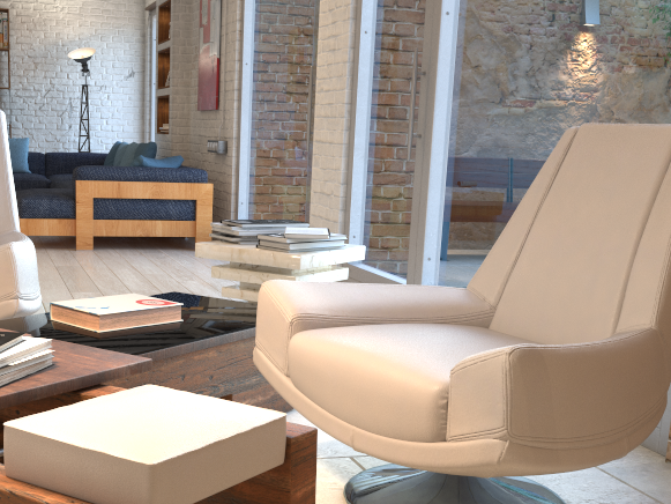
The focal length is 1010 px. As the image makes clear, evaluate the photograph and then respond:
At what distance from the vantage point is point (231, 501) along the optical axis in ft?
6.55

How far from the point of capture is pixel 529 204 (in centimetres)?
297

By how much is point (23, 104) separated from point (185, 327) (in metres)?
9.63

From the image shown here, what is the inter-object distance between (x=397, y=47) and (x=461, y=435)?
3.53 metres

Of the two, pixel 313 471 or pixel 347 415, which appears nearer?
pixel 313 471

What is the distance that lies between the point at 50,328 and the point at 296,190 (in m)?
4.11

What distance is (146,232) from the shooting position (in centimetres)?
788

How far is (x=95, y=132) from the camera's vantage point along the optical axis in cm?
1221

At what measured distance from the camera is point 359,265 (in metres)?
5.73

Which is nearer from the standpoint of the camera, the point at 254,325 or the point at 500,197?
the point at 254,325

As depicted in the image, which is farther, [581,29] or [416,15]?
[416,15]

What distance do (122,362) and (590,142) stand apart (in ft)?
4.71

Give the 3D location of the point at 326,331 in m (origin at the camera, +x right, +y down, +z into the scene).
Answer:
(-0.02, 0.21, 2.64)

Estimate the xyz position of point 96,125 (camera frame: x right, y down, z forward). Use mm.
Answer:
(-2885, -1513, 12206)

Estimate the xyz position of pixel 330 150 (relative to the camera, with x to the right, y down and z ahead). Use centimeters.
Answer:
(-3, -58, 598)

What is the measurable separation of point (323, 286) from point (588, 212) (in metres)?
0.74

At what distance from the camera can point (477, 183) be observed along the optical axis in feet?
14.7

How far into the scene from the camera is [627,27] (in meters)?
3.53

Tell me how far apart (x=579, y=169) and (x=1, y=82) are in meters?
10.2

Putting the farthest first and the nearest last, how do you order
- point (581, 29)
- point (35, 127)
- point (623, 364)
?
point (35, 127) > point (581, 29) > point (623, 364)

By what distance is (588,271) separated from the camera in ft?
8.93

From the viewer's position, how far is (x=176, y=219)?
794 centimetres

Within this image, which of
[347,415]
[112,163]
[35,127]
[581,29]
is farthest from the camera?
[35,127]
